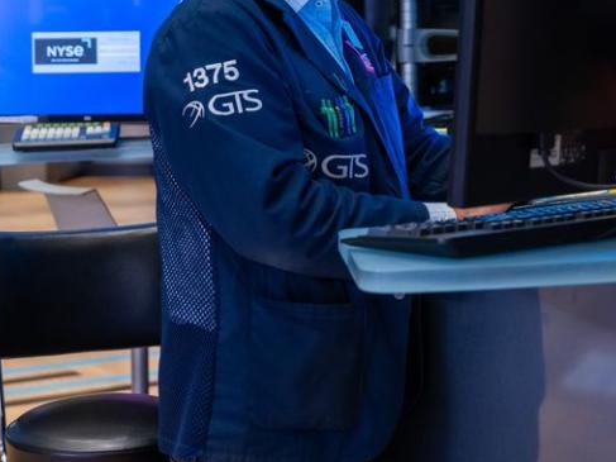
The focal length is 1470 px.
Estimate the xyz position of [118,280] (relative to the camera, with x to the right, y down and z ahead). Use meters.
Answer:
(-0.34, 0.09, 2.62)

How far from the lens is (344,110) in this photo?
1.95 m

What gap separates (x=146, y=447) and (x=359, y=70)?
73 cm

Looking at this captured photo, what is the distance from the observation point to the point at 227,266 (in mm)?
1913

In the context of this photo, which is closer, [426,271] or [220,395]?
[426,271]

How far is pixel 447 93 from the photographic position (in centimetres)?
405

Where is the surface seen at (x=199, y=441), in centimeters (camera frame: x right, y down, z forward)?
(-14, 27, 193)

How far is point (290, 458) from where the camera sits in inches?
75.2

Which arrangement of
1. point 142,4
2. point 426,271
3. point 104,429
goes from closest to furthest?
point 426,271 → point 104,429 → point 142,4

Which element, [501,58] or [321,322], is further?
[321,322]

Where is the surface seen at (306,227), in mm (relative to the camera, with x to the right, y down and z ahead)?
(-2, -5, 1776)

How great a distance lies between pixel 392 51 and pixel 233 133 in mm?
2304

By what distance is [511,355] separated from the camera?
2.05m

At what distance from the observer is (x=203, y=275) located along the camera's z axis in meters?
1.92

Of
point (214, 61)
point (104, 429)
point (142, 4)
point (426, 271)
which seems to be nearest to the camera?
point (426, 271)

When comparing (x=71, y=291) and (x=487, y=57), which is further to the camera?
(x=71, y=291)

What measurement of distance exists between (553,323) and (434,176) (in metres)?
0.36

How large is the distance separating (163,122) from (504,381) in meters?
0.60

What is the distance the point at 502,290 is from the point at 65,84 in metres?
2.06

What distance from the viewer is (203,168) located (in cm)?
183

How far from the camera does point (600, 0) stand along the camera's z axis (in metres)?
1.60

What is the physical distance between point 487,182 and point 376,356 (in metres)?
0.47

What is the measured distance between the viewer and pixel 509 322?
2.05m
